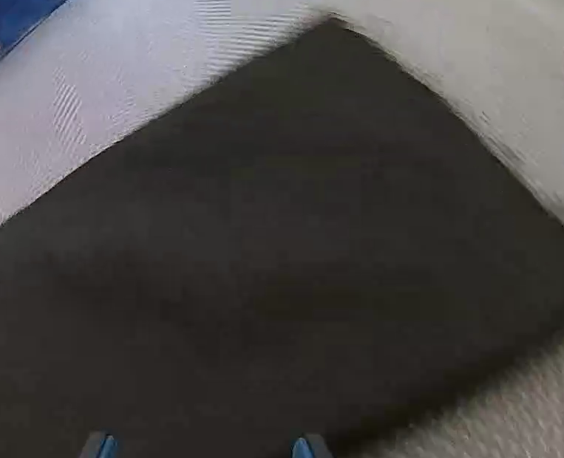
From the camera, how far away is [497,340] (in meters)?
0.137

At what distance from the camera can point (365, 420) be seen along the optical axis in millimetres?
137

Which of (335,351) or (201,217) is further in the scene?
(201,217)

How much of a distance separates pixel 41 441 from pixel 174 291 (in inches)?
3.54

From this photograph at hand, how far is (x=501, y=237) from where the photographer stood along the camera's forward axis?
15.4cm

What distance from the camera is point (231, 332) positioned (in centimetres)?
16.7

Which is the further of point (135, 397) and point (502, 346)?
point (135, 397)

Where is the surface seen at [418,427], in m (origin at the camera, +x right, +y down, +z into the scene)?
(0.045, 0.060, 0.132)

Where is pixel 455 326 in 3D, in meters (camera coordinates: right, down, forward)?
(0.059, 0.029, 0.143)

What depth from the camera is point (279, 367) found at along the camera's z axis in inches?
6.08

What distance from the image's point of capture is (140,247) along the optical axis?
20.1 centimetres

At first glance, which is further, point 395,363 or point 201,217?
point 201,217

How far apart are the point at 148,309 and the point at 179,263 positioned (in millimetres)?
24

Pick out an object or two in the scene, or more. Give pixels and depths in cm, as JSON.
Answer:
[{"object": "pants", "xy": [208, 254], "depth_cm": 18.9}]

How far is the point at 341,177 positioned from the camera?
0.617 feet

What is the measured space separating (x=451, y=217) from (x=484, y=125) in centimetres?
5.1

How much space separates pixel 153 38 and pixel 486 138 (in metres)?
0.237

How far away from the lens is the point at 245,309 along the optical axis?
6.71 inches
